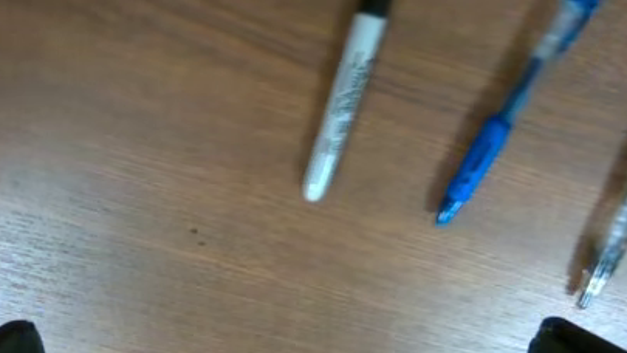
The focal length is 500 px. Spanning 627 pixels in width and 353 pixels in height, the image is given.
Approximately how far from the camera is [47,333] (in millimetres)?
270

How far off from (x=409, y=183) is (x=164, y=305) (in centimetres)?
14.2

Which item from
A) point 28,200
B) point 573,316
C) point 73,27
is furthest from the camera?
point 573,316

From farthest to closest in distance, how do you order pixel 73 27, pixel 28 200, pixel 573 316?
pixel 573 316, pixel 28 200, pixel 73 27

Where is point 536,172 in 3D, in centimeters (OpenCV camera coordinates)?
(10.4, -0.2, 23.9)

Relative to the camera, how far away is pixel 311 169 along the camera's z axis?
0.772ft

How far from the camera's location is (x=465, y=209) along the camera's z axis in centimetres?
24.5

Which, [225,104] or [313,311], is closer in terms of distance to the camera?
[225,104]

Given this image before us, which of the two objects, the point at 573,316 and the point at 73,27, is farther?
the point at 573,316

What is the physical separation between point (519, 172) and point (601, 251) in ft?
0.199

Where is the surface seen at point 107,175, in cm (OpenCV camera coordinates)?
(-10.0, 0.0, 24.0)

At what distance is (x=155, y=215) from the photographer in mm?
247

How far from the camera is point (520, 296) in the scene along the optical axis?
261 mm

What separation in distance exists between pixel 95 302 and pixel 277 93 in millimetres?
149

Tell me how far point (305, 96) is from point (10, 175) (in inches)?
5.92

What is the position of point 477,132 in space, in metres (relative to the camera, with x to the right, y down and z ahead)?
(0.075, -0.020, 0.233)

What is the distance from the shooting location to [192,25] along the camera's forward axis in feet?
0.714

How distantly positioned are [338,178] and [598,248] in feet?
0.438

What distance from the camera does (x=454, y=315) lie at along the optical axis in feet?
0.868

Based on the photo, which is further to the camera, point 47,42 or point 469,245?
point 469,245

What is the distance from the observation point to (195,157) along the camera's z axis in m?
0.237

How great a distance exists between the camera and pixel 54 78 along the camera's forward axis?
8.87 inches

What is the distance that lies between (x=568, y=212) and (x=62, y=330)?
26.9cm
